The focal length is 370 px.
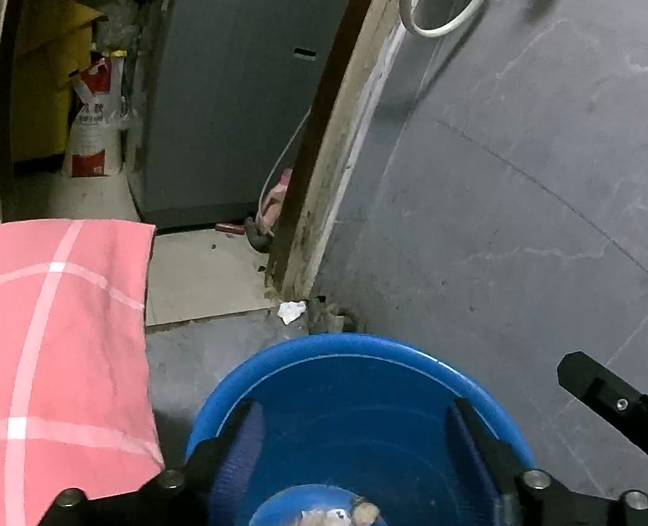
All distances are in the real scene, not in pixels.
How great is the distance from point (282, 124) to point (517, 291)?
81.1 cm

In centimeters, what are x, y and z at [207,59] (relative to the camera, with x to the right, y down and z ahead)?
(-30.3, -53.1, 81.9)

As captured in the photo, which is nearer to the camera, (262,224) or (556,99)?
(556,99)

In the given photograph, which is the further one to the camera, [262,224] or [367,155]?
[262,224]

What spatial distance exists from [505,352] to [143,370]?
1.926 ft

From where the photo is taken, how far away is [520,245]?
0.55 m

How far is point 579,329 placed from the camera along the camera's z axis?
457 millimetres

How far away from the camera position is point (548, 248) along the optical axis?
0.50 metres

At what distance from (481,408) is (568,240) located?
0.34 metres

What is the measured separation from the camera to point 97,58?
3.596 ft

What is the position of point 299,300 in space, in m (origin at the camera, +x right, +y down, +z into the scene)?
(-0.065, 0.099, 0.980)

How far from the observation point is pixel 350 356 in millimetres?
328

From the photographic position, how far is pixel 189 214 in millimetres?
1091

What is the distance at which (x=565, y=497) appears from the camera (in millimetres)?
57

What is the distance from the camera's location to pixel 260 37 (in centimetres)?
85.2

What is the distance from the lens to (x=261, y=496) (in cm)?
39.9

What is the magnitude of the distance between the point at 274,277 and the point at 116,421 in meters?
0.89

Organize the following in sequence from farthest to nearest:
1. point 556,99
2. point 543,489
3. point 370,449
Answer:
point 556,99, point 370,449, point 543,489

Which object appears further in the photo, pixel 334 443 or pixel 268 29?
pixel 268 29

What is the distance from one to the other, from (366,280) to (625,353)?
0.62m

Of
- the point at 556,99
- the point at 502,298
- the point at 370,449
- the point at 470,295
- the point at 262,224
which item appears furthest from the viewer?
the point at 262,224

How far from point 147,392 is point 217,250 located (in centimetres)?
98.1

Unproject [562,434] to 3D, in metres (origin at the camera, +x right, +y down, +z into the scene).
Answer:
(0.391, 0.272, 0.467)
